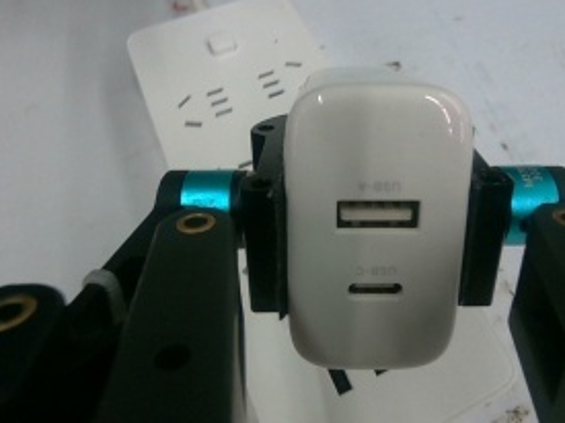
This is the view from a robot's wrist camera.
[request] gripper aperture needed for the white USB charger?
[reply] Approx. 31 millimetres.
